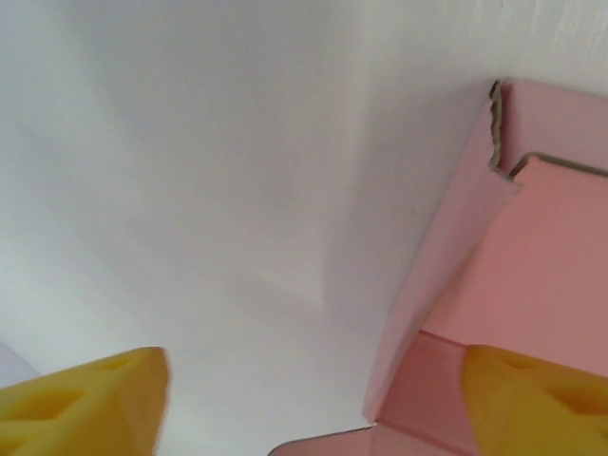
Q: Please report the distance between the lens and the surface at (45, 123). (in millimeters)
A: 150 millimeters
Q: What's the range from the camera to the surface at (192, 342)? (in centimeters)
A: 24.0 centimeters
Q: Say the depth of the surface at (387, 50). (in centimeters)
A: 8.7 centimeters
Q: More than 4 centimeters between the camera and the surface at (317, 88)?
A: yes
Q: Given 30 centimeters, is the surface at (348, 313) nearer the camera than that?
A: yes
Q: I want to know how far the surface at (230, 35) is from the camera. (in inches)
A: 3.9 inches
